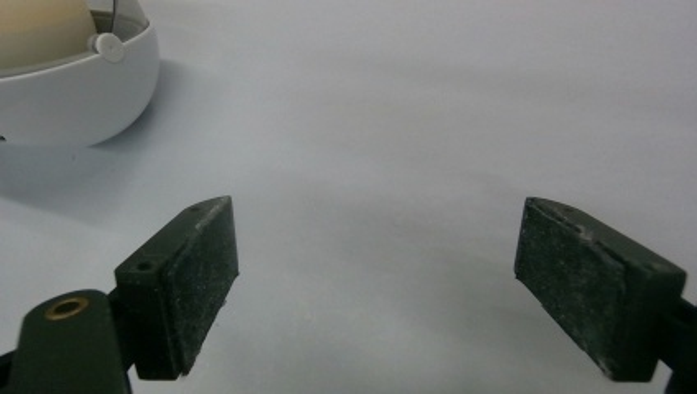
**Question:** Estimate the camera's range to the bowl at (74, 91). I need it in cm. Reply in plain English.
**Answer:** Maybe 13.1 centimetres.

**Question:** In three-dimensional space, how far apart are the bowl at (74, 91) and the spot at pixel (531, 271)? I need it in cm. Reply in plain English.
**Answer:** Around 16.4 centimetres.

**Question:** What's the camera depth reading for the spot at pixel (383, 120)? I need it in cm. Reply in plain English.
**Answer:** It's roughly 15.3 centimetres from the lens.

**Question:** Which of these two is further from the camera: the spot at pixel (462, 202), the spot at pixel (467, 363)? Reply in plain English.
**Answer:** The spot at pixel (462, 202), it's more distant.

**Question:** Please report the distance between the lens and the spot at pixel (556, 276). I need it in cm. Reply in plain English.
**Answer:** Roughly 8.0 centimetres from the viewpoint.

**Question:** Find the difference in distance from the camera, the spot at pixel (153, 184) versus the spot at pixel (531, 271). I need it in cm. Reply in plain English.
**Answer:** By about 7.2 centimetres.

